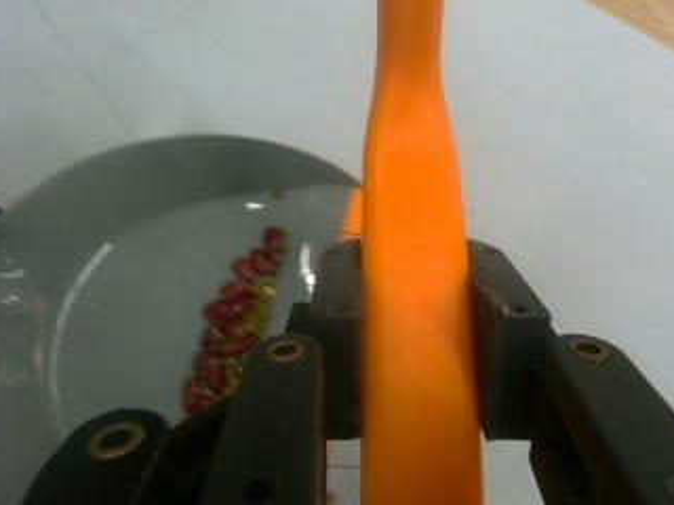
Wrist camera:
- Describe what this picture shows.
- A dark gripper holds an orange utensil upright in front of a grey bowl containing red beans and smaller greenish ones, on a white surface.
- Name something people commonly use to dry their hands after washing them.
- A towel.
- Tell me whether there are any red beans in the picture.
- Yes, there are several red beans in the bowl.
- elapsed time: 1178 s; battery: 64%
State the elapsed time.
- The elapsed time is 1178 s.
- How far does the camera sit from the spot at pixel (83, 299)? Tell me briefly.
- Around 21.7 cm.
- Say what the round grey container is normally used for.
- A bowl like that is normally used for holding or mixing food.
